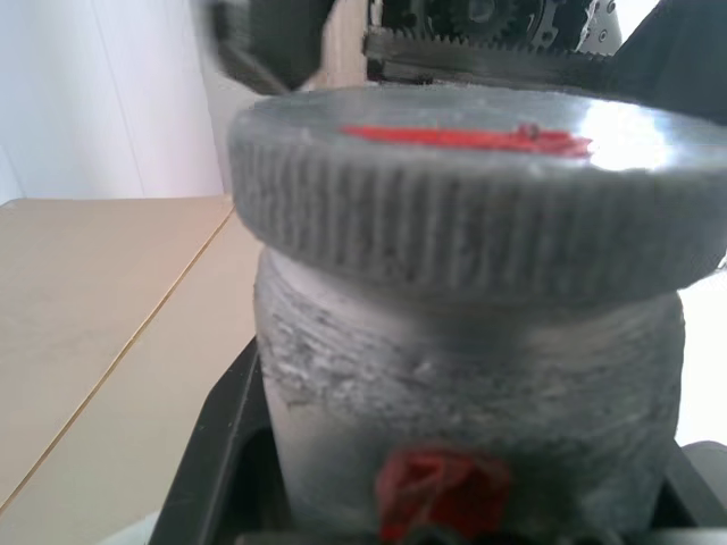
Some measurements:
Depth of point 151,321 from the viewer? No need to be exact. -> 43 centimeters.
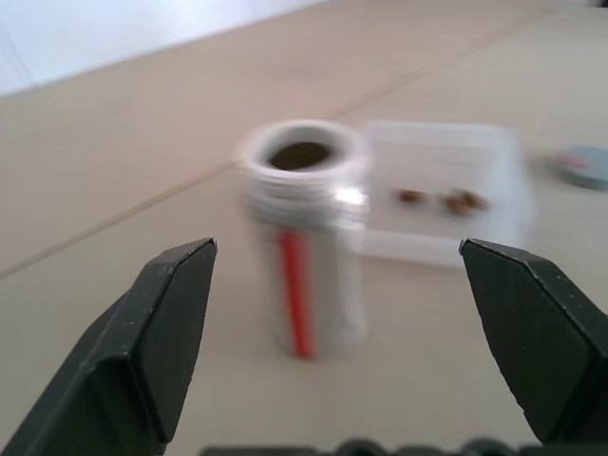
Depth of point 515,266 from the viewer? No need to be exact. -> 8 centimeters.
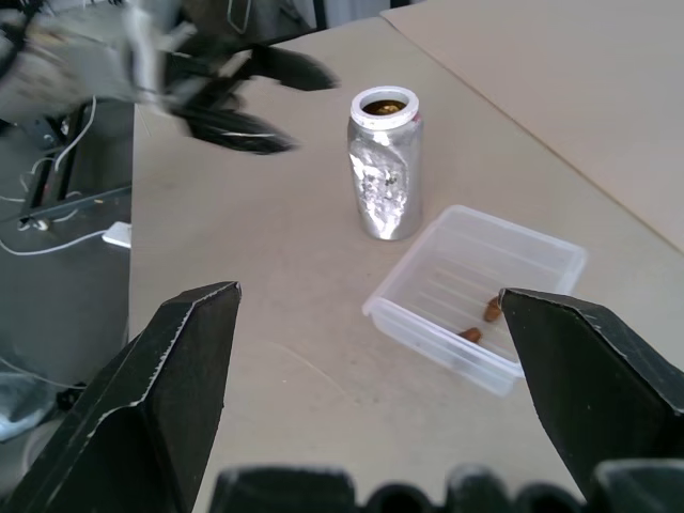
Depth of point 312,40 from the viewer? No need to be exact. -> 64 centimeters.
